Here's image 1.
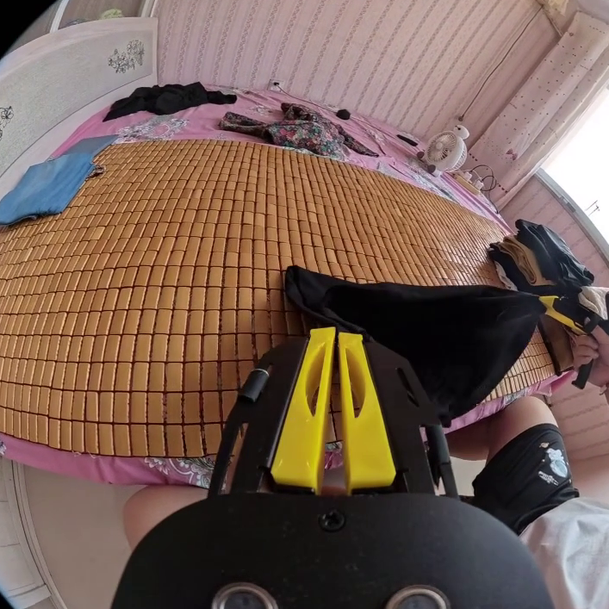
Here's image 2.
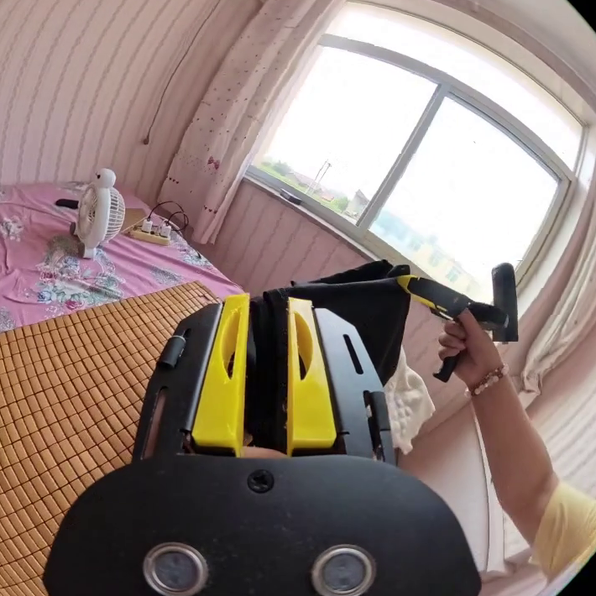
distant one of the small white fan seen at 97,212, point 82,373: small white fan seen at 97,212
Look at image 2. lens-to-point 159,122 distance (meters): 1.23
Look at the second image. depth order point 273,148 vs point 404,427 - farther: point 273,148
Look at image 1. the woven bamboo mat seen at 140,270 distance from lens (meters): 0.36
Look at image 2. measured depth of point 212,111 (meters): 1.36
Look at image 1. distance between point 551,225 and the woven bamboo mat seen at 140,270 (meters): 2.30
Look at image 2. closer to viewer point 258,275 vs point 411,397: point 411,397
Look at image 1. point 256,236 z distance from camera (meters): 0.47
